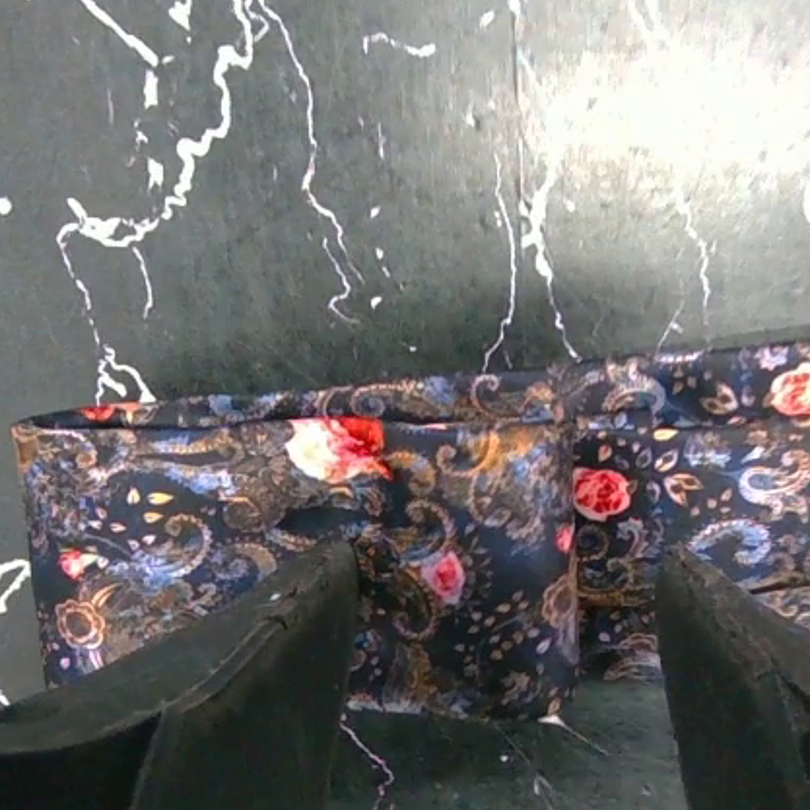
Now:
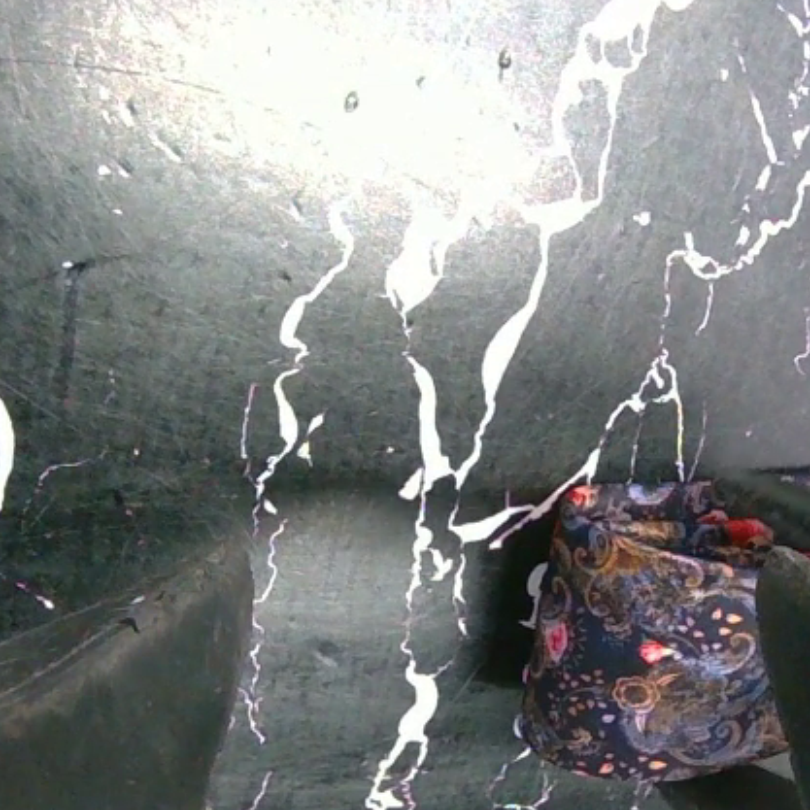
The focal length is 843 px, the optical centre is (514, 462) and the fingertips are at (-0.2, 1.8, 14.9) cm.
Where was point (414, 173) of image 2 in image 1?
out of view
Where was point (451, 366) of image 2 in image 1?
out of view
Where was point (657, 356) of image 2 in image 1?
[101, 358]
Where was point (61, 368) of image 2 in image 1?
out of view
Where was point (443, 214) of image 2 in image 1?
out of view
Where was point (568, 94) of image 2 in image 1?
out of view
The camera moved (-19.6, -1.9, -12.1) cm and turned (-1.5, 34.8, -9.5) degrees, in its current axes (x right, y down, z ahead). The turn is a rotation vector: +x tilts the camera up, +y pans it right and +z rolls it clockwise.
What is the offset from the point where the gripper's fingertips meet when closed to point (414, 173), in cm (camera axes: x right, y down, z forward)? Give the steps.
In image 1: out of view, so can't triangulate
Estimated depth ≈ 17.0 cm
Right of the camera = (x - centre x) × depth / focal length = (414 - 514) × 17.0 / 843 = -2.0 cm
Down from the camera = (y - centre y) × depth / focal length = (173 - 462) × 17.0 / 843 = -5.8 cm
From the fingertips = (right, down, depth) - fingertips = (-2.0, -5.8, 17.0) - (-0.2, 1.8, 14.9) = (-1.8, -7.6, 2.1) cm
Between the fingers? no
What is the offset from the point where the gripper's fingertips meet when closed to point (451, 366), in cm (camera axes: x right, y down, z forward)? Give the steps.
In image 1: out of view, so can't triangulate
Estimated depth ≈ 18.7 cm
Right of the camera = (x - centre x) × depth / focal length = (451 - 514) × 18.7 / 843 = -1.4 cm
Down from the camera = (y - centre y) × depth / focal length = (366 - 462) × 18.7 / 843 = -2.1 cm
From the fingertips = (right, down, depth) - fingertips = (-1.4, -2.1, 18.7) - (-0.2, 1.8, 14.9) = (-1.2, -3.9, 3.8) cm
Between the fingers? no
